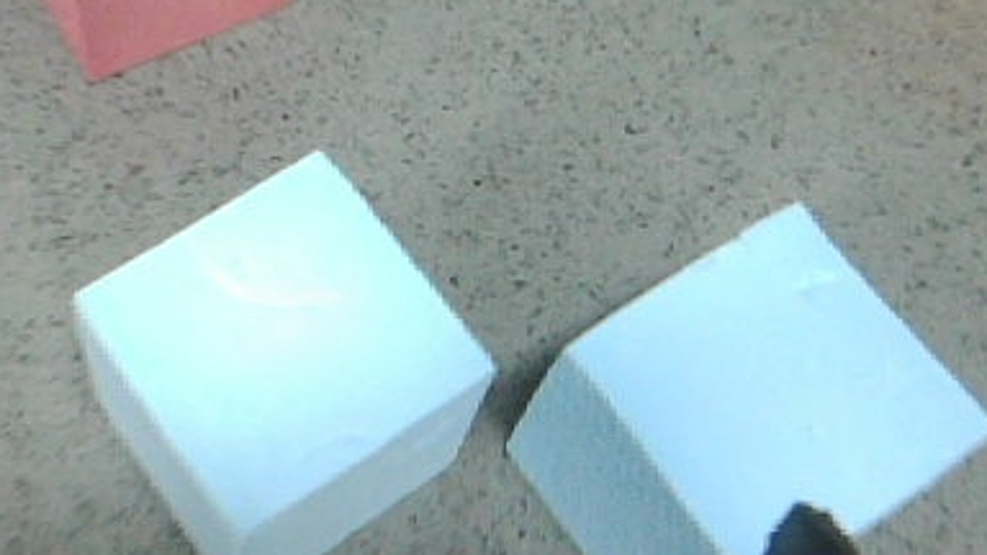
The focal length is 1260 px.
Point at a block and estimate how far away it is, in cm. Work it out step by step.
Position in the image: (759, 384)
Opposite edges: (577, 541), (890, 312)
Size in pixels = sqrt((890 - 577)^2 + (541 - 312)^2) = 388 px
Physical size ≈ 7.9 cm
Depth = focal length * physical size / size in pixels = 1260 * 7.9 / 388 = 25.7 cm
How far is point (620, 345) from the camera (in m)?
0.242
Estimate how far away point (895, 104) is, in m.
0.342
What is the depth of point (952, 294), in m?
0.319
